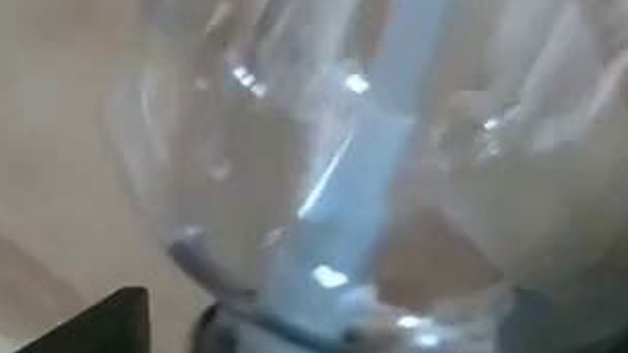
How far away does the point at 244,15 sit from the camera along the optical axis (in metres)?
0.12

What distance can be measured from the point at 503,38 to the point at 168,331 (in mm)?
95

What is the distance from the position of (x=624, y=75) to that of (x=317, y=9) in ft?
0.21

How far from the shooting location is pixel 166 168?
0.13 meters

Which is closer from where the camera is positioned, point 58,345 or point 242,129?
point 58,345

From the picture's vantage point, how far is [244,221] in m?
0.14

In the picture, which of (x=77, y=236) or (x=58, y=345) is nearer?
(x=58, y=345)

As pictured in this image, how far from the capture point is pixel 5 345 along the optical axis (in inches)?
5.80

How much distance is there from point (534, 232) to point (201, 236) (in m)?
0.07

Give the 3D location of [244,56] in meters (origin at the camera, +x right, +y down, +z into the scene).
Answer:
(-0.013, -0.022, 0.123)

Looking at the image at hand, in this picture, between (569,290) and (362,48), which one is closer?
(362,48)

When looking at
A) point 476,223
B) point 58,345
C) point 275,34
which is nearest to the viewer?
point 58,345

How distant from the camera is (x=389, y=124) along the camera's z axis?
134 mm

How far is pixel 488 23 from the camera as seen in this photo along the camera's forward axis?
128 millimetres

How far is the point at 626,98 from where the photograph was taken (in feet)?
0.46

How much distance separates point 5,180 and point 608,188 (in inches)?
4.94

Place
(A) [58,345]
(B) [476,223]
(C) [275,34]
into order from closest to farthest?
1. (A) [58,345]
2. (C) [275,34]
3. (B) [476,223]

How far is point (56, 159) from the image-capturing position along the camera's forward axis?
5.04 inches

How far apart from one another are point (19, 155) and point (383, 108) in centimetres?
7.1

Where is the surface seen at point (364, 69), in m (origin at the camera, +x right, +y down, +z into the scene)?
(0.009, -0.020, 0.128)

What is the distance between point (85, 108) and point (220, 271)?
44 mm

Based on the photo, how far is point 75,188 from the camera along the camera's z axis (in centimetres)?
13.2

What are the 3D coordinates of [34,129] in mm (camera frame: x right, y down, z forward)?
(-53, -9, 124)
